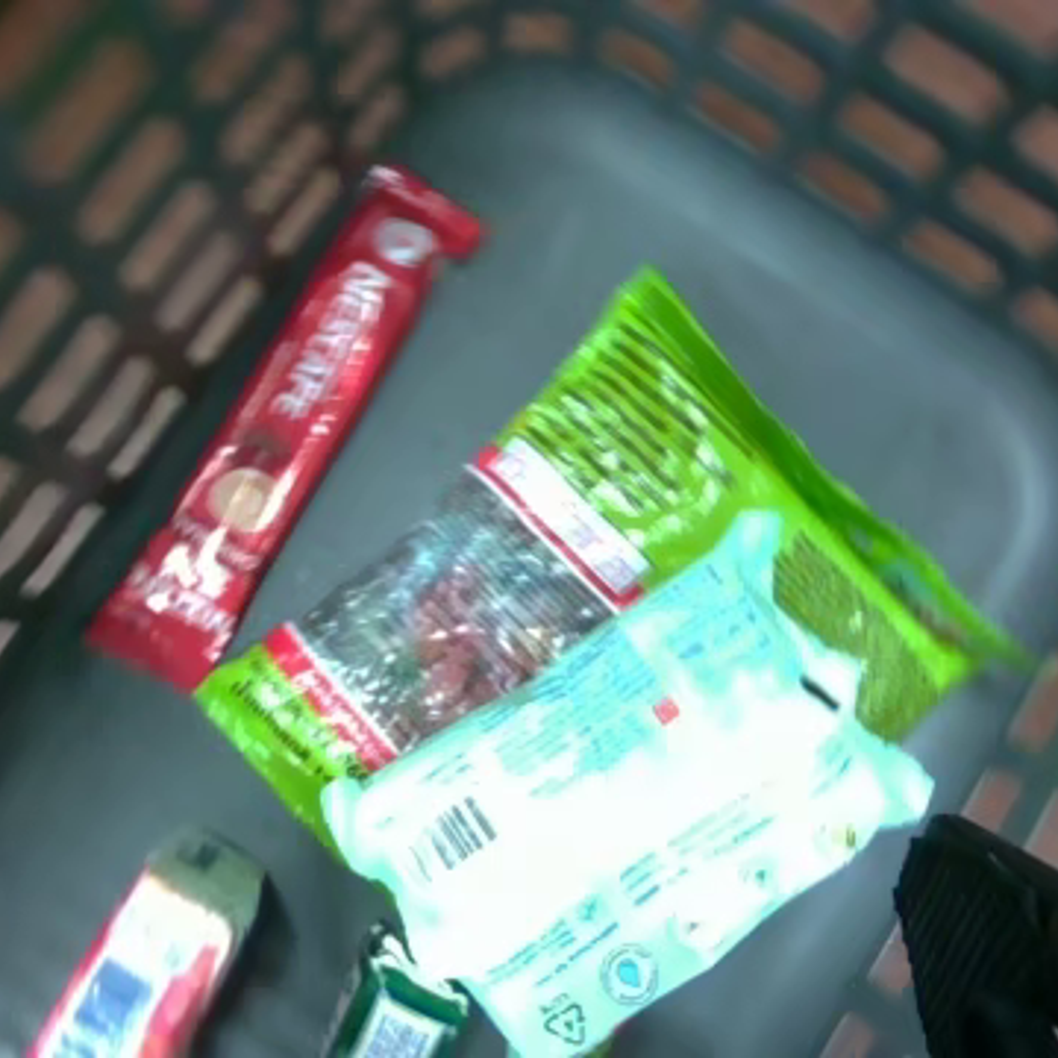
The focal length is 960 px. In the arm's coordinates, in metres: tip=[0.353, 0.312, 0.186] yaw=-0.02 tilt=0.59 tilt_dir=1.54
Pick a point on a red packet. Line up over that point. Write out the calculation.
Red packet: pixel (168, 618)
Where the gripper would land: (425, 751)
Error right in the picture ≈ -0.070 m
Error up in the picture ≈ 0.032 m
Picture right, in the arm's axes = (cos(yaw), sin(yaw)) = (cos(-0.02), sin(-0.02)) = (1.000, -0.020)
Picture up, in the arm's axes = (-sin(yaw), cos(yaw)) = (0.020, 1.000)
Move = error right × picture right + error up × picture up = -0.070 × (1.000, -0.020) + 0.032 × (0.020, 1.000) = (-0.069, 0.033) m
New position = tip + move = (0.353, 0.312) + (-0.069, 0.033) = (0.284, 0.345) m
Distance to move = √((-0.069)² + 0.033²) = 0.076 m
Lined up to begin with (within 0.02 m)? 0.076 ≥ 0.02, so no
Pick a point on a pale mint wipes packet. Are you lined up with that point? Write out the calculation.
Pale mint wipes packet: pixel (598, 827)
Where the gripper would land: (425, 751)
Error right in the picture ≈ 0.038 m
Error up in the picture ≈ -0.015 m
Picture right, in the arm's axes = (cos(yaw), sin(yaw)) = (cos(-0.02), sin(-0.02)) = (1.000, -0.020)
Picture up, in the arm's axes = (-sin(yaw), cos(yaw)) = (0.020, 1.000)
Move = error right × picture right + error up × picture up = 0.038 × (1.000, -0.020) + (-0.015) × (0.020, 1.000) = (0.038, -0.016) m
New position = tip + move = (0.353, 0.312) + (0.038, -0.016) = (0.391, 0.296) m
Distance to move = √(0.038² + (-0.016)²) = 0.041 m
Lined up (within 0.02 m)? 0.041 ≥ 0.02, so no
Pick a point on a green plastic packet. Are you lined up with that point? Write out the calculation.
Green plastic packet: pixel (645, 451)
Where the gripper would land: (425, 751)
Error right in the picture ≈ 0.056 m
Error up in the picture ≈ 0.076 m
Picture right, in the arm's axes = (cos(yaw), sin(yaw)) = (cos(-0.02), sin(-0.02)) = (1.000, -0.020)
Picture up, in the arm's axes = (-sin(yaw), cos(yaw)) = (0.020, 1.000)
Move = error right × picture right + error up × picture up = 0.056 × (1.000, -0.020) + 0.076 × (0.020, 1.000) = (0.058, 0.075) m
New position = tip + move = (0.353, 0.312) + (0.058, 0.075) = (0.411, 0.387) m
Distance to move = √(0.058² + 0.075²) = 0.095 m
Lined up (within 0.02 m)? 0.095 ≥ 0.02, so no
